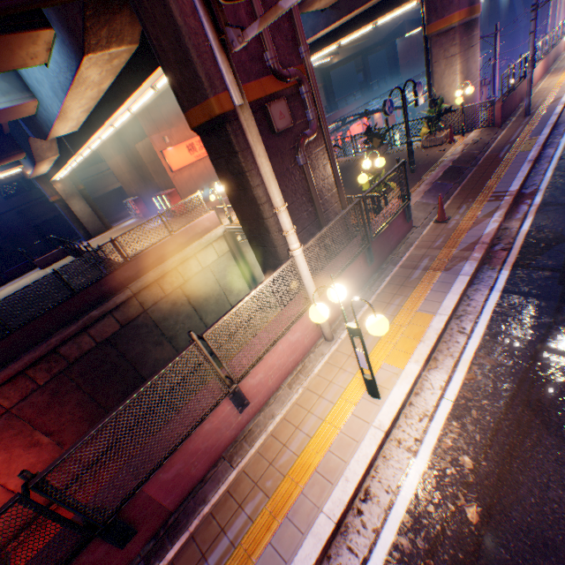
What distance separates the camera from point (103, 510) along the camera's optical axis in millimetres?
3502

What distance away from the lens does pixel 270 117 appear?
6.20 metres

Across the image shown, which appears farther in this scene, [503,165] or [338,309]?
[503,165]

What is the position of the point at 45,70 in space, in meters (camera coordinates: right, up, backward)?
(-7.11, 6.37, -8.48)

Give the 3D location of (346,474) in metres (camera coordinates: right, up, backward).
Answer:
(0.91, -2.74, -4.03)

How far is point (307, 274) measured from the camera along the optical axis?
209 inches

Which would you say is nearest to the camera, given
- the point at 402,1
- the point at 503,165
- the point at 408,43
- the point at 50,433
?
the point at 503,165

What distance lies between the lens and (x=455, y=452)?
13.0 feet

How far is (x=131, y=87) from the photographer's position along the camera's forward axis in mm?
8688

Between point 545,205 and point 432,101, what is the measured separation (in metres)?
8.49

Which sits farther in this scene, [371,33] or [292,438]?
[371,33]

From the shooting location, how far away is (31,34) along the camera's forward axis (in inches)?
259

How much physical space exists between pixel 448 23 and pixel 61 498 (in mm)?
19713

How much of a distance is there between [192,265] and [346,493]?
43.6 ft

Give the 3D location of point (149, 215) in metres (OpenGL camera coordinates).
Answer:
(-13.73, 6.89, -29.19)

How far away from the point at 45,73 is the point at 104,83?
66.0 inches

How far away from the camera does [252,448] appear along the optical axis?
4836mm

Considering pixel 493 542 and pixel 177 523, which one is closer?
pixel 493 542

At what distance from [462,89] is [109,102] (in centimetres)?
1496

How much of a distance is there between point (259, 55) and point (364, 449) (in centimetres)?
761

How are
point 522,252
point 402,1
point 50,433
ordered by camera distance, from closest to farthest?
1. point 522,252
2. point 50,433
3. point 402,1

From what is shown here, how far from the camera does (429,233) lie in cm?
834

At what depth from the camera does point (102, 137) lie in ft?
45.2
